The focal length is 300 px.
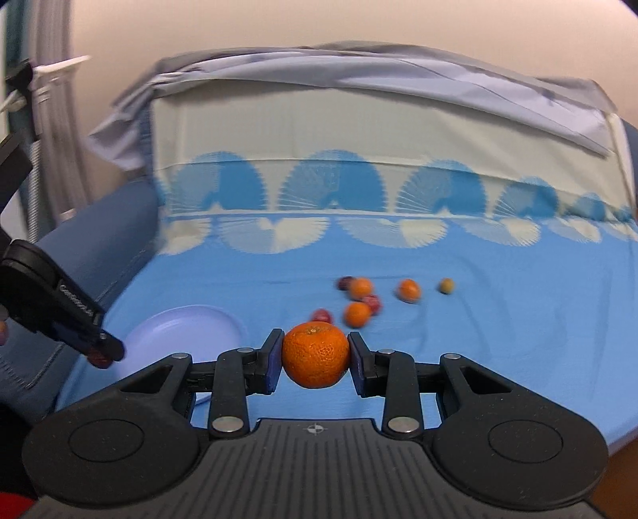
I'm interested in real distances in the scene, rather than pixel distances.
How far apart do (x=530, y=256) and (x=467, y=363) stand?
2.142 ft

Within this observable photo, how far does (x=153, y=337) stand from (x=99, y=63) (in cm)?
102.8

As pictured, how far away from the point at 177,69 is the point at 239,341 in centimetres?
74.0

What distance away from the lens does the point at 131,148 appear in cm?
69.3

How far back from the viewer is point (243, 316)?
472 millimetres

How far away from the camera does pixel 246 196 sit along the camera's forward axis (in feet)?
2.389

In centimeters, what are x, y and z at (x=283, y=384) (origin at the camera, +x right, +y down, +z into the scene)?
(-4.2, 14.5, 35.1)

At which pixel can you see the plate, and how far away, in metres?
[188, 335], 0.419 metres

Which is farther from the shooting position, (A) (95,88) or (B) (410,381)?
(A) (95,88)

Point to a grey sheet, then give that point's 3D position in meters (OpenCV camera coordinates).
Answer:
(359, 80), at (0.103, -0.455, 0.617)

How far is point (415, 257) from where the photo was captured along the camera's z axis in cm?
59.0

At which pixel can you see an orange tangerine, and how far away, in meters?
(316, 354), 0.121 meters

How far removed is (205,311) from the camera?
0.451 meters

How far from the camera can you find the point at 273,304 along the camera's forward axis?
49.8 centimetres

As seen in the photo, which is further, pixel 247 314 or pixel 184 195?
pixel 184 195

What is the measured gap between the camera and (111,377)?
1.118 feet

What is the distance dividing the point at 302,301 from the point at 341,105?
0.486 m

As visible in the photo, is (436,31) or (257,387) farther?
(436,31)

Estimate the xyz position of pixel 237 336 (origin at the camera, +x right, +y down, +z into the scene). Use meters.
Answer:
(-0.113, 0.097, 0.409)

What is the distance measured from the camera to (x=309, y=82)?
2.045 ft
